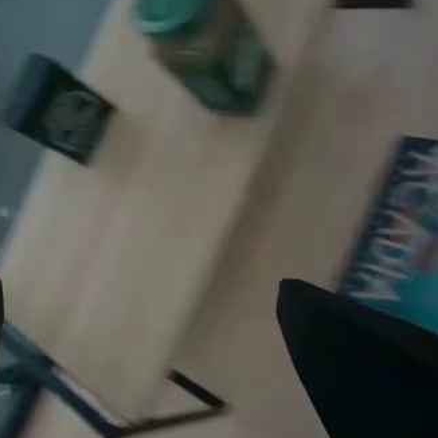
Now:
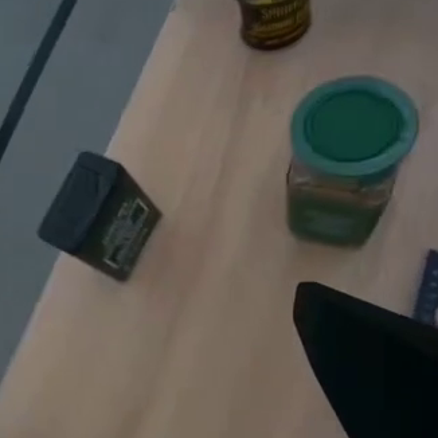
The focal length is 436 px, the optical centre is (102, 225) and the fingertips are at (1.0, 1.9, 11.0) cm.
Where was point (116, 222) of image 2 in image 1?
[56, 108]
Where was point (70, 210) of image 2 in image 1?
[19, 98]
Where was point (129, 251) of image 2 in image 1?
[84, 137]
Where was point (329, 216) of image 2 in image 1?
[197, 79]
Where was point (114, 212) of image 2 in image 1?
[49, 99]
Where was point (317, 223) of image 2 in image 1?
[200, 90]
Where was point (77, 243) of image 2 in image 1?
[21, 123]
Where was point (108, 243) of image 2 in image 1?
[52, 126]
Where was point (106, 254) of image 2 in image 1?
[53, 135]
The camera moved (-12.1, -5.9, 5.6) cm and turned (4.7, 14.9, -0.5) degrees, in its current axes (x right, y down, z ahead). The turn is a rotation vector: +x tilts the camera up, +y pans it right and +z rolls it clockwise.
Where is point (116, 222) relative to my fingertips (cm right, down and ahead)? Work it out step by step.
In image 1: (56, 108)
Lens distortion: small
Without the rotation = (56, 108) rotated by (-4.7, -14.9, 0.5) degrees = (-62, 139)
Disparity in x = -62 - 116 = -178 px
Pixels from centre = -62 - 102 = -164 px
Depth = (focal length * move right - pixels from centre * move ahead) / disparity = (436 * (-12.1) - (-164) * 5.6) / (-178) = (-5275.6 - (-918.4)) / (-178) = -4357.2 / (-178) = 24.5 cm
Right of the camera = (x - centre x) * depth / focal length = (116 - 102) * 24.5 / 436 = 0.8 cm
Down from the camera = (y - centre y) * depth / focal length = (222 - 225) * 24.5 / 436 = -0.2 cm
From the fingertips = (right, down, depth) - fingertips = (0.8, -0.2, 24.5) - (1.0, 1.9, 11.0) = (-0.2, -2.1, 13.5) cm
Would closing now pinch that exact spot? no
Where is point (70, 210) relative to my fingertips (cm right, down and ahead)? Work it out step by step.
In image 1: (19, 98)
Lens distortion: small
Without the rotation = (19, 98) rotated by (-4.7, -14.9, 0.5) degrees = (-103, 126)
Disparity in x = -103 - 70 = -173 px
Pixels from centre = -103 - 102 = -205 px
Depth = (focal length * move right - pixels from centre * move ahead) / disparity = (436 * (-12.1) - (-205) * 5.6) / (-173) = (-5275.6 - (-1148)) / (-173) = -4127.6 / (-173) = 23.9 cm
Right of the camera = (x - centre x) * depth / focal length = (70 - 102) * 23.9 / 436 = -1.8 cm
Down from the camera = (y - centre y) * depth / focal length = (210 - 225) * 23.9 / 436 = -0.8 cm
From the fingertips = (right, down, depth) - fingertips = (-1.8, -0.8, 23.9) - (1.0, 1.9, 11.0) = (-2.8, -2.7, 12.9) cm
Would closing now pinch that exact spot? no
